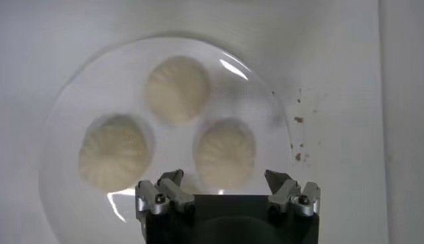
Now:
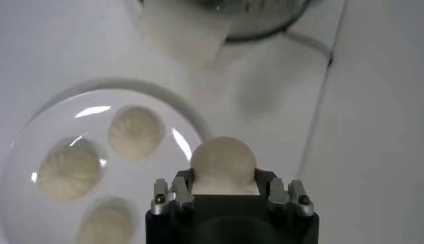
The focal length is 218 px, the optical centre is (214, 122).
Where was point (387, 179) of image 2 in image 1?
out of view
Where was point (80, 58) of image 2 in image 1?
[77, 15]
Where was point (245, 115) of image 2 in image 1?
[306, 10]
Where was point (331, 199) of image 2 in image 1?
out of view
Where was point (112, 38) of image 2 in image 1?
out of view
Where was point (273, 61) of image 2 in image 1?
out of view
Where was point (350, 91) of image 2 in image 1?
out of view
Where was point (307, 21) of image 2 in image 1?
out of view
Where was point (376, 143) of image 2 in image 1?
out of view
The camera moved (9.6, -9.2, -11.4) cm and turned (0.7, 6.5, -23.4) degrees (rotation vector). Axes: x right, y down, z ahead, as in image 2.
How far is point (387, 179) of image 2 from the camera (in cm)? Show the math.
Same point in image 1: out of view, so can't triangulate
Depth by eye ≈ 58.2 cm
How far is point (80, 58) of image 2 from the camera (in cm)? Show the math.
Same point in image 1: (77, 15)
Lens distortion: small
With the camera's turn undone = (77, 15) rotated by (-0.7, -6.5, 23.4) degrees = (100, -42)
Disparity in y = -42 - 58 = -100 px
Pixels from centre = -42 - 122 = -164 px
Depth = (focal length * move down - pixels from centre * move ahead) / disparity = (218 * (-9.2) - (-164) * (-11.4)) / (-100) = (-2005.6 - 1869.6) / (-100) = -3875.2 / (-100) = 38.8 cm
